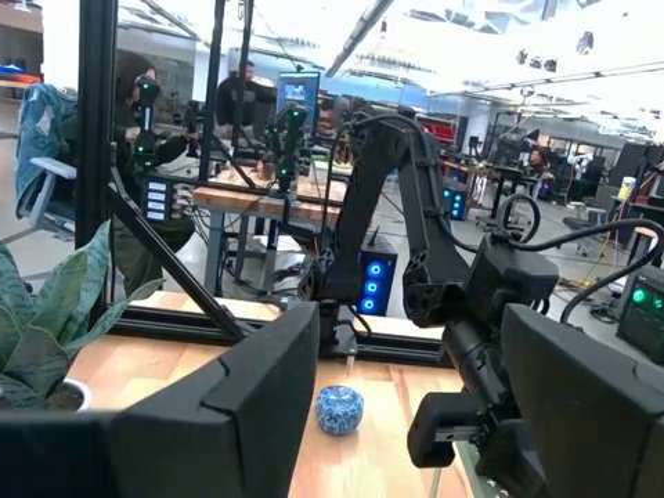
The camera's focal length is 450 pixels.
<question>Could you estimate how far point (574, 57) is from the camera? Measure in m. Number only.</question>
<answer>4.52</answer>
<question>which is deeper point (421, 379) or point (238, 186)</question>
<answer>point (238, 186)</answer>
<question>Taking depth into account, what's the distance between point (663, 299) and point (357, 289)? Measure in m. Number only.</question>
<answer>3.18</answer>
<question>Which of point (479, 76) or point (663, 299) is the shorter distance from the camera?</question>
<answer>point (663, 299)</answer>
